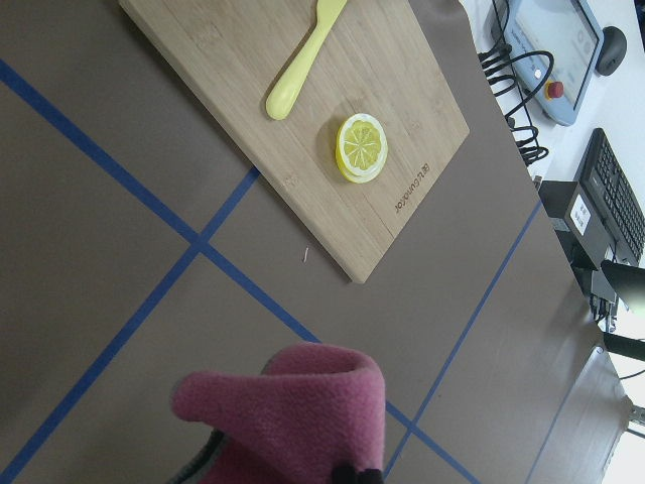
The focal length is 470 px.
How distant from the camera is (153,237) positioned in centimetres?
36.7

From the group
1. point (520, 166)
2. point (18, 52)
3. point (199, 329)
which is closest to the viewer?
point (18, 52)

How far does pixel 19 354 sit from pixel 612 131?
1.237 m

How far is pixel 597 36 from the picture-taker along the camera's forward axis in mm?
946

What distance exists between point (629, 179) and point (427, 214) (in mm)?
940

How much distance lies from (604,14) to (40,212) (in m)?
1.144

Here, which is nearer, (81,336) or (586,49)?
(81,336)

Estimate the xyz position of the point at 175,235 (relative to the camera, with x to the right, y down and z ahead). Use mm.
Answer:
(-119, -7, 378)

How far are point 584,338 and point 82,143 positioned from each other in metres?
0.944

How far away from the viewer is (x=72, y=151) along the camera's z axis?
32.4cm

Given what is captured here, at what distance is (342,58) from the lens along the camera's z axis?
438 millimetres

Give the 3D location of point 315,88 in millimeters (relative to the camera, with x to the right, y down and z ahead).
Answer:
(-6, -141, 424)

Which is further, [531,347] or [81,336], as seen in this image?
[531,347]

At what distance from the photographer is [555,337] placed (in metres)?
0.842

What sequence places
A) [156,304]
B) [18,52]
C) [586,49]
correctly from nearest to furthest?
[18,52] → [156,304] → [586,49]

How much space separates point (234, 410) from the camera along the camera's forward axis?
17.2cm

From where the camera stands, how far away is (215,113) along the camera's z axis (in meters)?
0.377

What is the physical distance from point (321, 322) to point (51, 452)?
0.257 metres

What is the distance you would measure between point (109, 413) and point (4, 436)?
0.069 m

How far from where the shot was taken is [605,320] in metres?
1.139

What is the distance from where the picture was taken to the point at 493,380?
2.384ft

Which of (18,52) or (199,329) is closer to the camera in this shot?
(18,52)

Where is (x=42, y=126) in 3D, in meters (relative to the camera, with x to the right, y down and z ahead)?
(-0.186, -0.079, 0.311)
